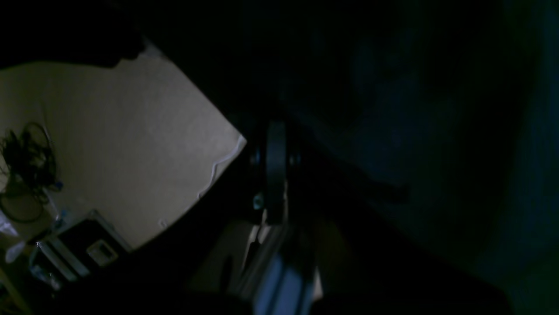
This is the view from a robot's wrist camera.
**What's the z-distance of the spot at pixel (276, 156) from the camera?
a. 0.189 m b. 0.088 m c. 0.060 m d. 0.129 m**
b

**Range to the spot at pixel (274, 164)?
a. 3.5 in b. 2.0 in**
a

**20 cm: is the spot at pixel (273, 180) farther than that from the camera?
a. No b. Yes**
a

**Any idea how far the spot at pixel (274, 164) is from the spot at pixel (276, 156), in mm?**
3 mm.

